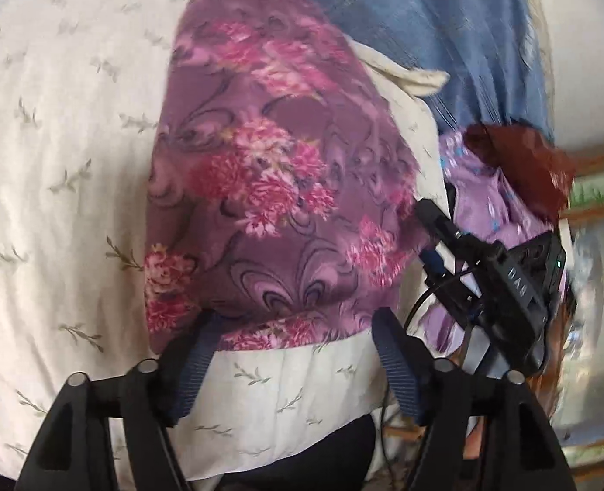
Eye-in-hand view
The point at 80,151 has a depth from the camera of 8.9 cm.
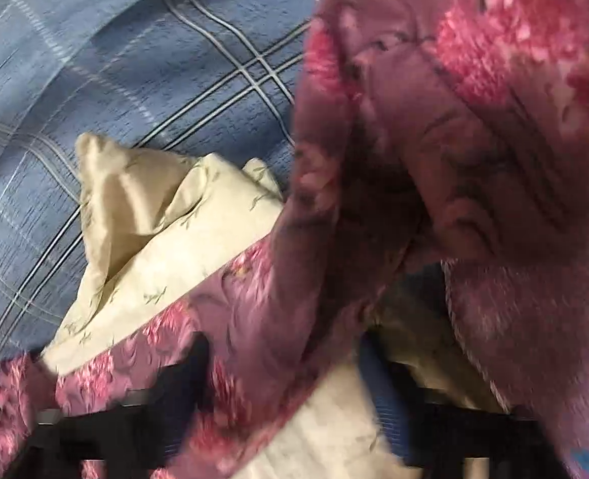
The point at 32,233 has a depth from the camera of 20.2 cm.
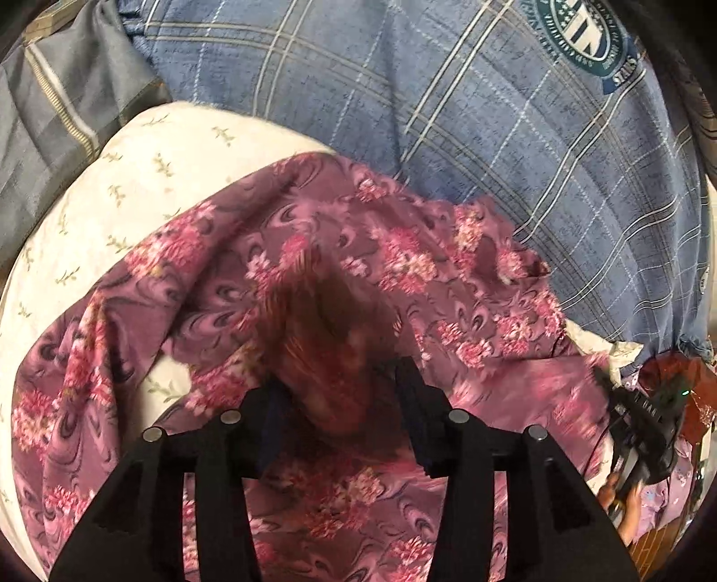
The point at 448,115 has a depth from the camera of 19.6 cm.
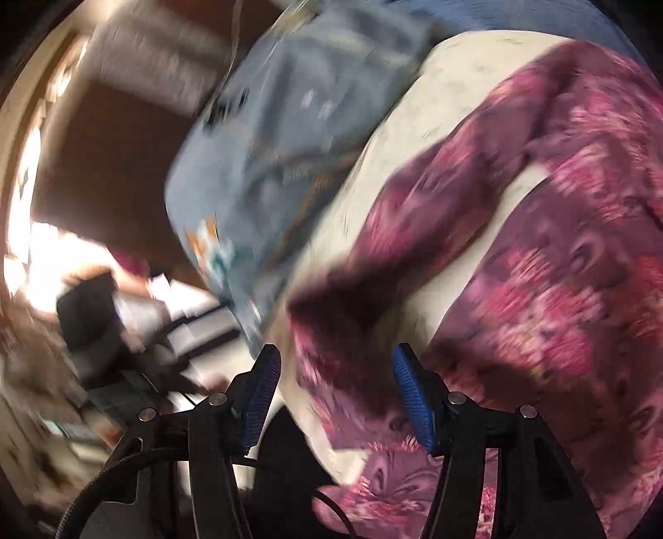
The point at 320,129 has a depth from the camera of 29.8 cm.
